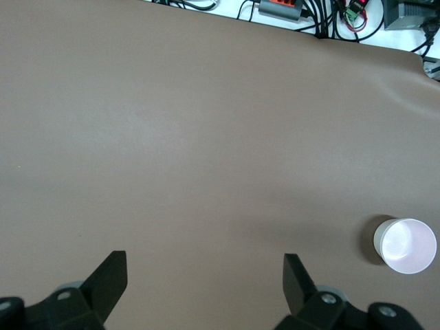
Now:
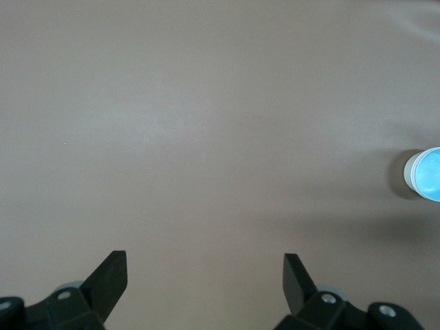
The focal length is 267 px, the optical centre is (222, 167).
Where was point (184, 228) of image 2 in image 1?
[142, 271]
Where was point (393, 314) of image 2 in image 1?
on the gripper
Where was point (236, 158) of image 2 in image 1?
[206, 203]
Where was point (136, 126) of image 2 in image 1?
[104, 156]
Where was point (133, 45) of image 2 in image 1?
[112, 72]
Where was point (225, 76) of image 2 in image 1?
[205, 117]
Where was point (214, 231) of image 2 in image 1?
[174, 277]
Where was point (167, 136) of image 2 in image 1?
[136, 171]
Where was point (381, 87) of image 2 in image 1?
[360, 148]
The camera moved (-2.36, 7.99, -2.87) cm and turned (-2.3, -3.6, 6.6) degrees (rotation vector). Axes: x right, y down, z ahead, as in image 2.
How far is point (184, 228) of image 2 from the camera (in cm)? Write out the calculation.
Match in image 1: (142, 271)
Lens distortion: small
Without the rotation = (142, 271) rotated by (2.3, 3.6, -6.6) degrees = (172, 265)
Parallax in y = 265 - 228 = 37 px
Pixels from centre = 265 - 167 = 98 px
Depth = (focal length * move down - pixels from centre * move ahead) / parallax = (267 * 7.99 - 98 * (-2.87)) / 37 = (2133.33 - (-281.26)) / 37 = 2414.59 / 37 = 65.3 cm
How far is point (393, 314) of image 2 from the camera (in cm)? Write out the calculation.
Match in image 1: it moves with the camera, so can't triangulate
Estimated depth ~ 9.3 cm
